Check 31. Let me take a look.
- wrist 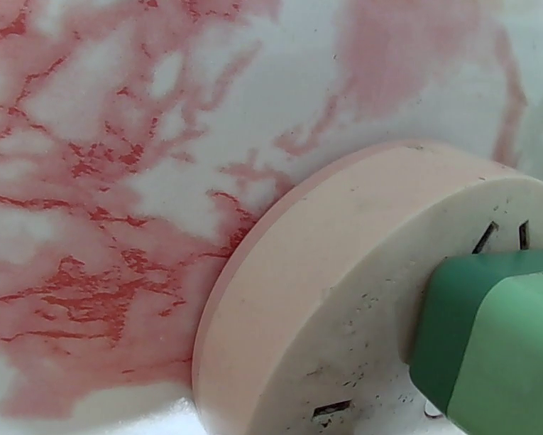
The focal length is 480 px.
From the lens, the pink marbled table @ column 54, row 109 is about 71mm away.
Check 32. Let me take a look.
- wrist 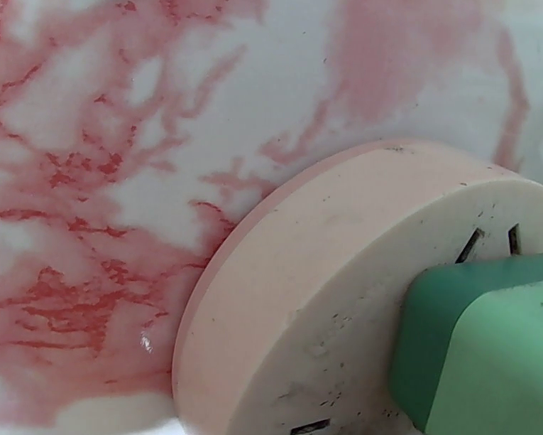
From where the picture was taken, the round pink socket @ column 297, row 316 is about 68mm away.
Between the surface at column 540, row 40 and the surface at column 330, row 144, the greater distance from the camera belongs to the surface at column 540, row 40.
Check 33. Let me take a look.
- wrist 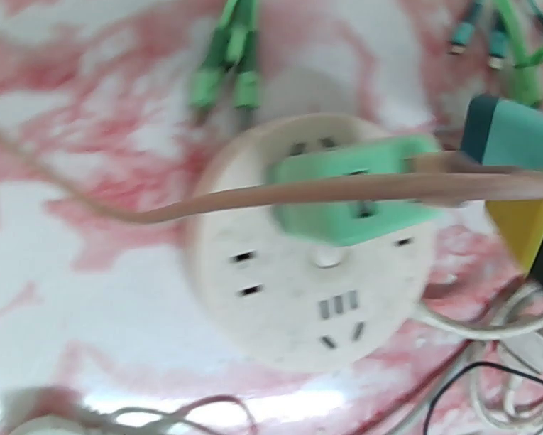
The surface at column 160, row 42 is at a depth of 173mm.
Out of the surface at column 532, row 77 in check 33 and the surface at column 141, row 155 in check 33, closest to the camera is the surface at column 141, row 155 in check 33.
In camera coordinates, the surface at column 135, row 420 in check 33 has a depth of 189mm.
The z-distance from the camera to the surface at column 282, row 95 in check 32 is 86mm.
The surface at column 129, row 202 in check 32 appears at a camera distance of 80mm.
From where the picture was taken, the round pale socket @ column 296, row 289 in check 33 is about 176mm away.
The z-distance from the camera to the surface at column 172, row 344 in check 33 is 192mm.
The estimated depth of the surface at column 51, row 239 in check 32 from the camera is 76mm.
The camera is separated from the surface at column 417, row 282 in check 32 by 75mm.
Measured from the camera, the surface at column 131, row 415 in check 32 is 94mm away.
